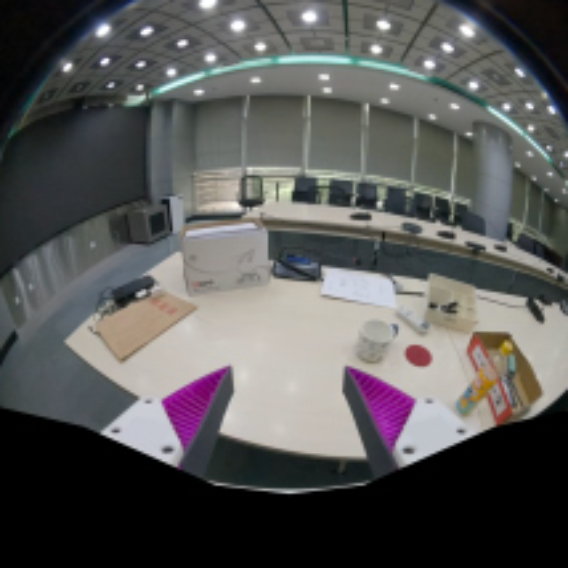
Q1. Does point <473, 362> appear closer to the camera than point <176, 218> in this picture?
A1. yes

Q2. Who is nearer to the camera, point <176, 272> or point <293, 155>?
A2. point <176, 272>

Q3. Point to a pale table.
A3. <258, 359>

